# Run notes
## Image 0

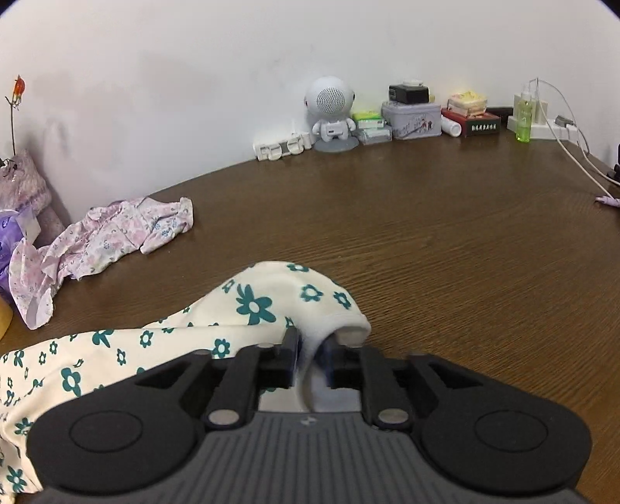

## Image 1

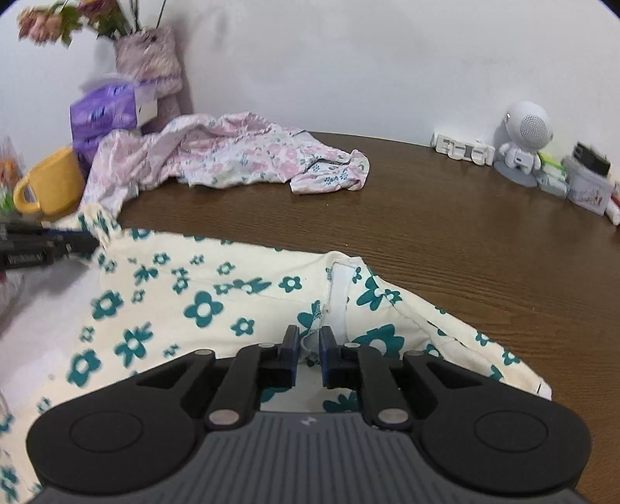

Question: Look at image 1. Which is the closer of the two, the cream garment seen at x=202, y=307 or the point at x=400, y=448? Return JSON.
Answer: {"answer": "point at x=400, y=448"}

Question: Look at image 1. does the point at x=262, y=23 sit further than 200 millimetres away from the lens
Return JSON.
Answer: {"answer": true}

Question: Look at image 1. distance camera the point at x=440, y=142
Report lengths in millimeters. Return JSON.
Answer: {"answer_mm": 407}

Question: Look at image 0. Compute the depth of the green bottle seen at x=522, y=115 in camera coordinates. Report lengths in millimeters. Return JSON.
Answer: {"answer_mm": 406}

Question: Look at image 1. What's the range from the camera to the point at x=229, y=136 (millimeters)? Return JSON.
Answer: {"answer_mm": 356}

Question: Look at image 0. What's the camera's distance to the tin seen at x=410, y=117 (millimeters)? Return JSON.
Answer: {"answer_mm": 459}

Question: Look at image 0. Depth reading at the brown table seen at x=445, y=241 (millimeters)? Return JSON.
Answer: {"answer_mm": 270}

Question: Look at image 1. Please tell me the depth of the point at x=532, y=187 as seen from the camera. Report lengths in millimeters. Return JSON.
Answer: {"answer_mm": 353}

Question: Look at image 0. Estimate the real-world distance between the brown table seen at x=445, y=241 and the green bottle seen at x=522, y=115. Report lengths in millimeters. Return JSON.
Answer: {"answer_mm": 417}

